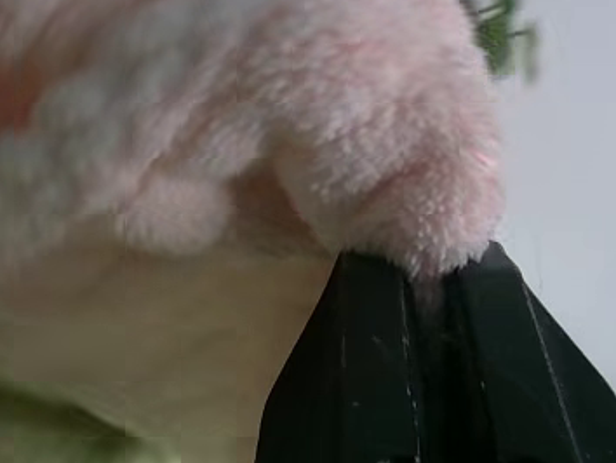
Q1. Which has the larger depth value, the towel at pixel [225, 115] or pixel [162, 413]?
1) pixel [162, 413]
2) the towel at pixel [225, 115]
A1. 1) pixel [162, 413]

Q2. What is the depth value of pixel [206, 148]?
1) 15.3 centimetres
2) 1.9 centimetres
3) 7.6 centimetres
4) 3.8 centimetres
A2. 3) 7.6 centimetres

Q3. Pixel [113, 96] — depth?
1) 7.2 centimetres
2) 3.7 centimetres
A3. 1) 7.2 centimetres

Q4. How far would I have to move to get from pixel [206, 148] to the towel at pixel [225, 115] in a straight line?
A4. 0.5 centimetres

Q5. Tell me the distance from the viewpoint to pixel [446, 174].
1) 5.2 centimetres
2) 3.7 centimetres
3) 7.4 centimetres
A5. 3) 7.4 centimetres

